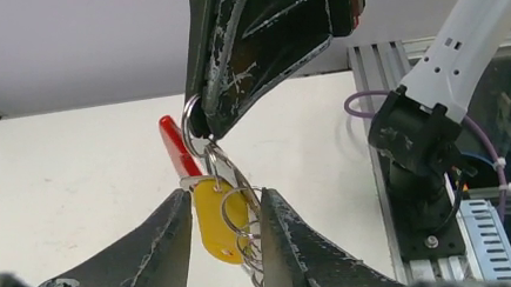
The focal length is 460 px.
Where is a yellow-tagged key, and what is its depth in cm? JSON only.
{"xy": [217, 237], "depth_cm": 18.4}
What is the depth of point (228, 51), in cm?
16.0
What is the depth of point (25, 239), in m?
0.66
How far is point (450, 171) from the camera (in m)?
0.57
